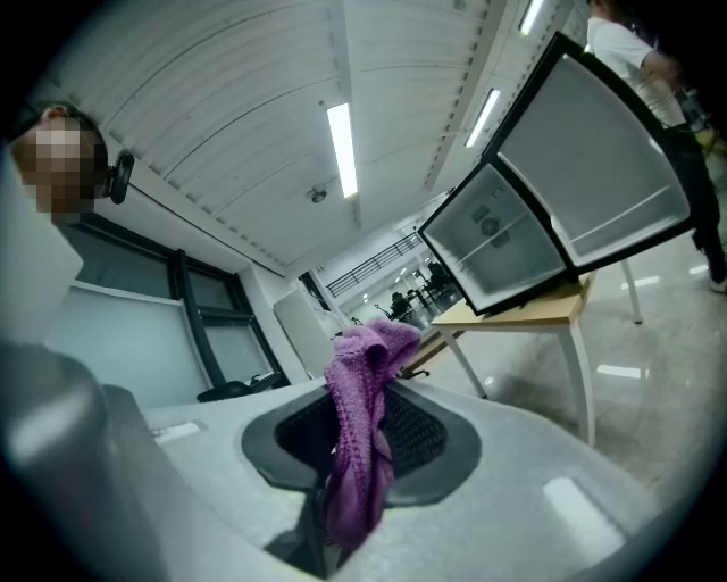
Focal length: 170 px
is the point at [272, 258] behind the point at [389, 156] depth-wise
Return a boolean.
True

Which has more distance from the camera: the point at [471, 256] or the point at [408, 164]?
point at [408, 164]

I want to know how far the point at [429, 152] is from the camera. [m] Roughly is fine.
2.5

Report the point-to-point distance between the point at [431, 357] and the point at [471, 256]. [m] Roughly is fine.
2.2

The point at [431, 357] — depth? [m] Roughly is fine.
2.5

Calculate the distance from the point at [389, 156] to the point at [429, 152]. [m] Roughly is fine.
1.0

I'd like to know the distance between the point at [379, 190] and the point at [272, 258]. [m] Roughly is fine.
2.3

